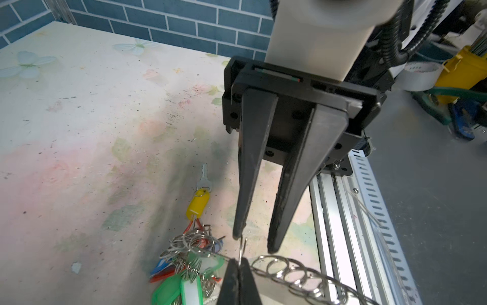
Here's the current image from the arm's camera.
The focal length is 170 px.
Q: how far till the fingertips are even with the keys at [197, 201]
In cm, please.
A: 14.8 centimetres
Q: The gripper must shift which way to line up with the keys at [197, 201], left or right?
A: left
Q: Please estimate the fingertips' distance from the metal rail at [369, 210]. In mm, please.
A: 300 millimetres
